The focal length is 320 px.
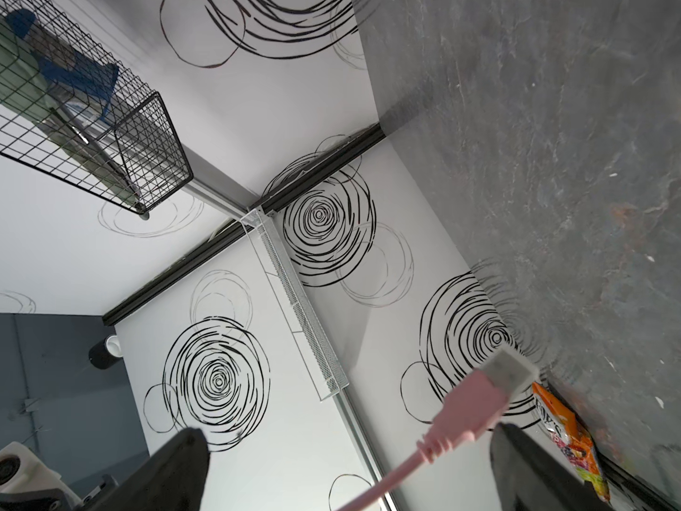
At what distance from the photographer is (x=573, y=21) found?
0.505 feet

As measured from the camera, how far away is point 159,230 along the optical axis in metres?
0.781

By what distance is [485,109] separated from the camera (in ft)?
0.901

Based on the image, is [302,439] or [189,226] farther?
[189,226]

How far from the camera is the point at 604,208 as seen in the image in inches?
7.82

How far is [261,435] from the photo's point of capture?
0.783m

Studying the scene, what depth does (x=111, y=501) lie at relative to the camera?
0.215 ft

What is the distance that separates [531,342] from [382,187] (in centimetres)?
47.2

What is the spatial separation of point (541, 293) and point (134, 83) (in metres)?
0.604

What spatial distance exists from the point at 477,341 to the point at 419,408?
19.0 cm

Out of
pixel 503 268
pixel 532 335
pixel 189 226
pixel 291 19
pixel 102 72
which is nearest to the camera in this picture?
pixel 102 72

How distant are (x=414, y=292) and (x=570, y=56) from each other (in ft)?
1.999

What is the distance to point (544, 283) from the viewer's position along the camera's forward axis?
34.5 centimetres

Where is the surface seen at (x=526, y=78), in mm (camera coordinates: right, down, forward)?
(122, -109, 206)

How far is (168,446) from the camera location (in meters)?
0.082

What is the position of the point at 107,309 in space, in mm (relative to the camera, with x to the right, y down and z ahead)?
(-677, 149, 938)

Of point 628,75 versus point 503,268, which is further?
point 503,268

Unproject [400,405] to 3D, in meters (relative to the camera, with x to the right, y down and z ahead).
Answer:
(0.136, 0.318, 0.709)

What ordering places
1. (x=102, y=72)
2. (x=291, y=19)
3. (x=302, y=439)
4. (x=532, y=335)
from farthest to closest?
(x=302, y=439)
(x=291, y=19)
(x=532, y=335)
(x=102, y=72)

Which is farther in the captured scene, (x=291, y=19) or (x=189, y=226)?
(x=189, y=226)

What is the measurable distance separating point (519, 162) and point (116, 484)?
43.3 centimetres

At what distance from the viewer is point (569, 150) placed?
0.663ft

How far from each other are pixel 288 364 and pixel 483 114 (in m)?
0.689
